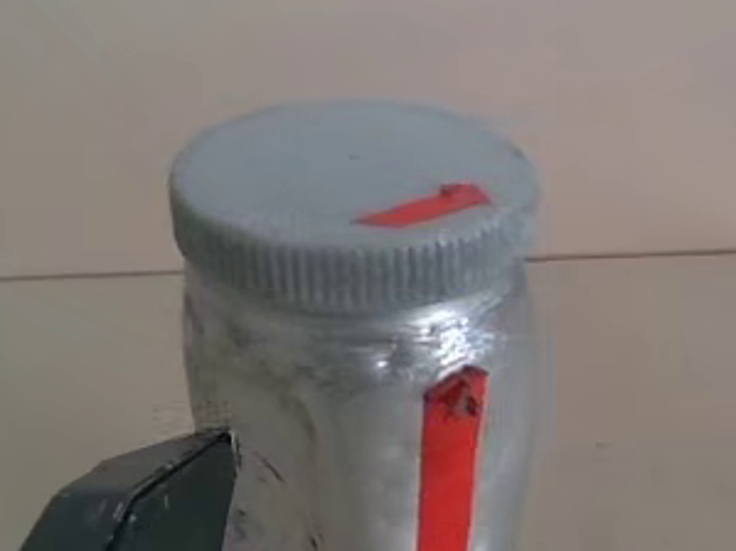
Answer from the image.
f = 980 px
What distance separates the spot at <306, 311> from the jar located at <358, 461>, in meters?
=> around 0.025 m
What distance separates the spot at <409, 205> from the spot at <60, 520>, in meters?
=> around 0.070 m
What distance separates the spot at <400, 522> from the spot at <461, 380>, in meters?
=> around 0.026 m
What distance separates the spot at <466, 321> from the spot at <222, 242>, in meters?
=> around 0.033 m
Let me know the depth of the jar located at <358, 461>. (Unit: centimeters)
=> around 13.9 cm
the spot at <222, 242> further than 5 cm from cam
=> yes
